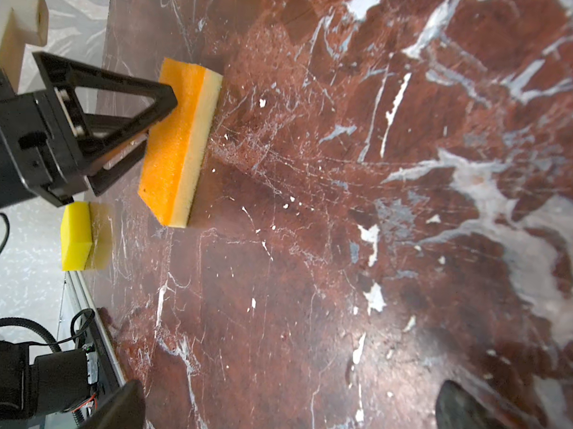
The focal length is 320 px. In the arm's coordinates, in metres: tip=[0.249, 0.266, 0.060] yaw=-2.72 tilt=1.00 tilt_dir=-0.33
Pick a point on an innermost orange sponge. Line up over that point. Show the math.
Innermost orange sponge: at (176, 143)
Where the gripper would land: (379, 359)
Offset right in the picture ≈ -0.156 m
Offset up in the picture ≈ 0.121 m
Picture right, in the arm's axes = (cos(yaw), sin(yaw)) = (cos(-2.72), sin(-2.72)) = (-0.912, -0.409)
Picture up, in the arm's axes = (-sin(yaw), cos(yaw)) = (0.409, -0.912)
Move = offset right × picture right + offset up × picture up = -0.156 × (-0.912, -0.409) + 0.121 × (0.409, -0.912) = (0.192, -0.047) m
Target = tip + move = (0.249, 0.266) + (0.192, -0.047) = (0.441, 0.219) m
Length of the move = √(0.192² + (-0.047)²) = 0.198 m
Lined up to begin with (within 0.02 m)? 0.198 ≥ 0.02, so no
